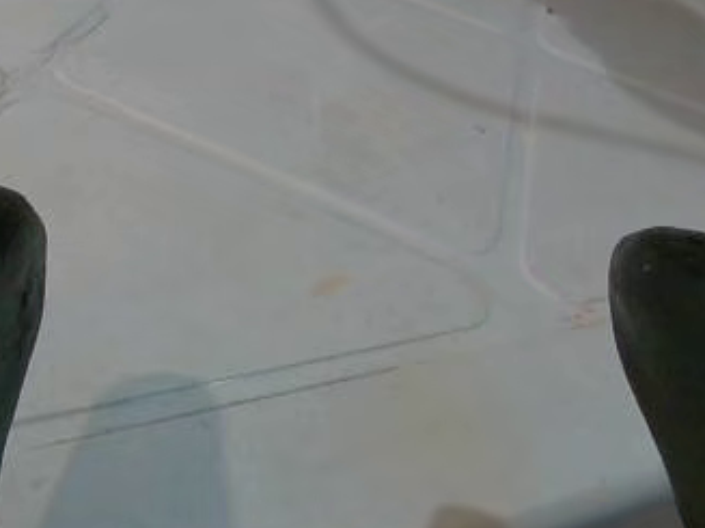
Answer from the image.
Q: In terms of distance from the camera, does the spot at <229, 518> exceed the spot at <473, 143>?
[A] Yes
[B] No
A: B
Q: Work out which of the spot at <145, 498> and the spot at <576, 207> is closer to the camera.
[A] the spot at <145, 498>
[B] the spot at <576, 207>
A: A
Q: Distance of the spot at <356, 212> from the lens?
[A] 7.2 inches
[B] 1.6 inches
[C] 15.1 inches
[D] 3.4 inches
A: A
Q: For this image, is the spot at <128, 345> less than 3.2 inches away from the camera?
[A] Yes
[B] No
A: B
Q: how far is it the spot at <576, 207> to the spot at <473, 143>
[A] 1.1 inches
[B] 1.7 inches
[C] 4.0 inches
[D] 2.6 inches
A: A
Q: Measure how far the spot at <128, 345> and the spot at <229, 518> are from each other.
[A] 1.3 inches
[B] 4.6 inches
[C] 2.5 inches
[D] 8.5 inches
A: A
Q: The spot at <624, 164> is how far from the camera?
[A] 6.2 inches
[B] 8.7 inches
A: B
